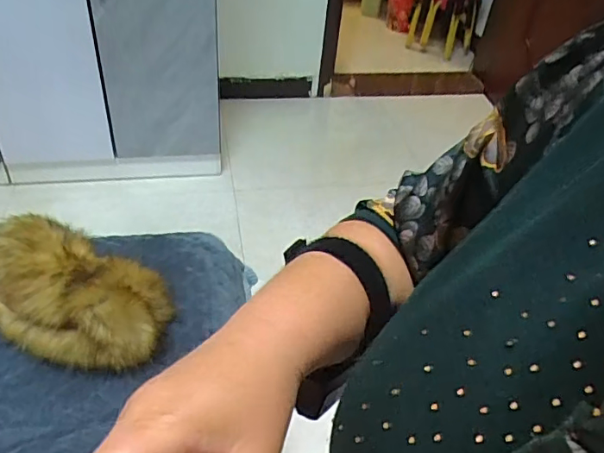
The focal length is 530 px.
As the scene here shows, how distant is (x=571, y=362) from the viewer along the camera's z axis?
0.153 metres

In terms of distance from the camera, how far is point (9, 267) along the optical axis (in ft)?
2.632

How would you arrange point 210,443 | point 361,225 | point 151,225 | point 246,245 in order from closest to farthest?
point 210,443, point 361,225, point 246,245, point 151,225

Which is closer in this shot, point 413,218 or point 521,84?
point 521,84

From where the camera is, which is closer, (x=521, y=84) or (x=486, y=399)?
(x=486, y=399)

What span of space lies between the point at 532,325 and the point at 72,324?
72.9 centimetres

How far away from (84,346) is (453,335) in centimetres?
68.9

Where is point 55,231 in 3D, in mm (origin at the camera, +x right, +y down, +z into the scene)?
(-418, 9, 882)

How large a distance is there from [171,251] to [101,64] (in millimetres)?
976

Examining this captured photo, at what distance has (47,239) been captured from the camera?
0.852m

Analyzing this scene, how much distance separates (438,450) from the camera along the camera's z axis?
164mm

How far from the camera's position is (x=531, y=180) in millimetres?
213

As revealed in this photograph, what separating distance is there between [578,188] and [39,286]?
2.565ft

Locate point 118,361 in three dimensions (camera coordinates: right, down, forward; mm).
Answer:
(-271, 200, 771)

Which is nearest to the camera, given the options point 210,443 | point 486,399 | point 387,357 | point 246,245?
point 486,399

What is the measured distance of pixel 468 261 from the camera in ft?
0.686

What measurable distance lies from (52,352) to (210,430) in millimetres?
631

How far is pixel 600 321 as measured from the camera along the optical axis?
154mm

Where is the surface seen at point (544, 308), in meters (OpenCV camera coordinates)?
(0.077, 0.026, 0.170)

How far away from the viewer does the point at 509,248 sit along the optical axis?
0.197m

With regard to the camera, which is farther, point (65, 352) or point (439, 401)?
point (65, 352)

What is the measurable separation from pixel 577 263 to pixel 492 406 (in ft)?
0.182

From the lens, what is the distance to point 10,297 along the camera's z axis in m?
0.818
